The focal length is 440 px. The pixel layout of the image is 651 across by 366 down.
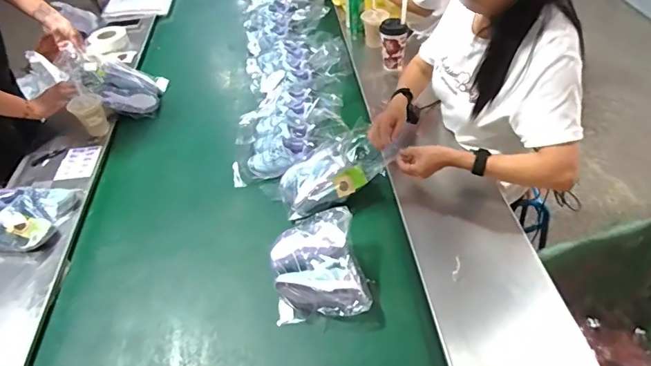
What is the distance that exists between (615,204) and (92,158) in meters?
1.952

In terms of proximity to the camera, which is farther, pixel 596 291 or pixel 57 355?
pixel 596 291

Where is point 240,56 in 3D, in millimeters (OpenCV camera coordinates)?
(-331, -496, 1706)

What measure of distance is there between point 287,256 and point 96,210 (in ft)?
1.889

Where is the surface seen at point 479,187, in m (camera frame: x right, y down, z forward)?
(0.372, 0.011, 1.052)

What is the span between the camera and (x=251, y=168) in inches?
45.92

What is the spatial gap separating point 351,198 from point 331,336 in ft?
1.165

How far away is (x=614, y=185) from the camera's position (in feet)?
6.232

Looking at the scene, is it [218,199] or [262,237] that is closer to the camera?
[262,237]

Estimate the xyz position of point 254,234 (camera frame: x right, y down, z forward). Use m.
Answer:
(-0.168, 0.122, 1.038)

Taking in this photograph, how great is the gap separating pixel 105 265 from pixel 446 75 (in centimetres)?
94.6

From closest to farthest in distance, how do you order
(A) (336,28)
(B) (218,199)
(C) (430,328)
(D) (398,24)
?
1. (C) (430,328)
2. (B) (218,199)
3. (D) (398,24)
4. (A) (336,28)

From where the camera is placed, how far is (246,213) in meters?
1.101

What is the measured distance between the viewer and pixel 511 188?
1148 mm

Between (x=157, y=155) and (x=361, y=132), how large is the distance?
0.616 m

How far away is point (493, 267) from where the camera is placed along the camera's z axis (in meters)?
0.888

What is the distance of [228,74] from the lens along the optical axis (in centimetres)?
160.5

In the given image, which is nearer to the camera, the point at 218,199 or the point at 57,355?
the point at 57,355

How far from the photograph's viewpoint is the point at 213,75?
1618 millimetres

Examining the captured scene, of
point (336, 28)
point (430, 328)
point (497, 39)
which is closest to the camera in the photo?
point (430, 328)

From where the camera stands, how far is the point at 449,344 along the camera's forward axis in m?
0.802

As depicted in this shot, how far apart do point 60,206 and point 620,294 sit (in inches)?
58.44

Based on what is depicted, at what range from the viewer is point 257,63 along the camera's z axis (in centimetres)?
148.3
